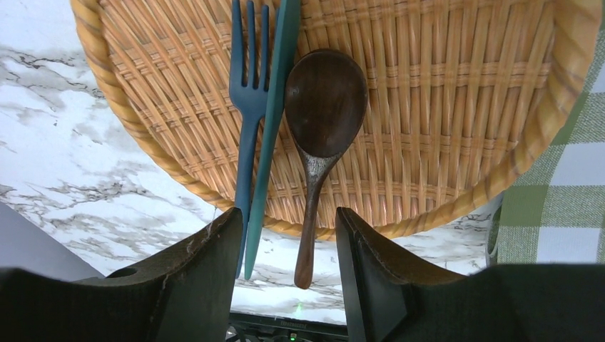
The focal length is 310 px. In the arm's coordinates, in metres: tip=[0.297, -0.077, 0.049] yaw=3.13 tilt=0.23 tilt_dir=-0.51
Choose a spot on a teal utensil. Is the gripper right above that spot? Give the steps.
Teal utensil: at (288, 18)
Where the gripper would land: (299, 182)
Gap right in the image ≈ -0.002 m
Gap up in the image ≈ 0.083 m
Image right, in the arm's axes = (cos(yaw), sin(yaw)) = (cos(3.13), sin(3.13)) = (-1.000, 0.012)
Image up, in the arm's axes = (-sin(yaw), cos(yaw)) = (-0.012, -1.000)
Move = gap right · image right + gap up · image up = -0.002 · (-1.000, 0.012) + 0.083 · (-0.012, -1.000) = (0.001, -0.083) m
Goal = tip + move = (0.297, -0.077) + (0.001, -0.083) = (0.298, -0.160) m
Distance to move = √(0.001² + (-0.083)²) = 0.083 m
Lined up (within 0.02 m)? 0.083 ≥ 0.02, so no
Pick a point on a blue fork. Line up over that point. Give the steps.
Blue fork: at (248, 87)
Where the gripper would land: (299, 182)
Gap right in the image ≈ -0.019 m
Gap up in the image ≈ 0.057 m
Image right, in the arm's axes = (cos(yaw), sin(yaw)) = (cos(3.13), sin(3.13)) = (-1.000, 0.012)
Image up, in the arm's axes = (-sin(yaw), cos(yaw)) = (-0.012, -1.000)
Move = gap right · image right + gap up · image up = -0.019 · (-1.000, 0.012) + 0.057 · (-0.012, -1.000) = (0.018, -0.057) m
Goal = tip + move = (0.297, -0.077) + (0.018, -0.057) = (0.315, -0.134) m
Distance to move = √(0.018² + (-0.057)²) = 0.060 m
Lined up before the move (within 0.02 m)? 0.060 ≥ 0.02, so no
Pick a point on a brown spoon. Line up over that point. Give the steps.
Brown spoon: at (326, 88)
Where the gripper would land: (299, 182)
Gap right in the image ≈ 0.012 m
Gap up in the image ≈ 0.062 m
Image right, in the arm's axes = (cos(yaw), sin(yaw)) = (cos(3.13), sin(3.13)) = (-1.000, 0.012)
Image up, in the arm's axes = (-sin(yaw), cos(yaw)) = (-0.012, -1.000)
Move = gap right · image right + gap up · image up = 0.012 · (-1.000, 0.012) + 0.062 · (-0.012, -1.000) = (-0.013, -0.062) m
Goal = tip + move = (0.297, -0.077) + (-0.013, -0.062) = (0.284, -0.139) m
Distance to move = √((-0.013)² + (-0.062)²) = 0.063 m
Lined up before the move (within 0.02 m)? 0.063 ≥ 0.02, so no
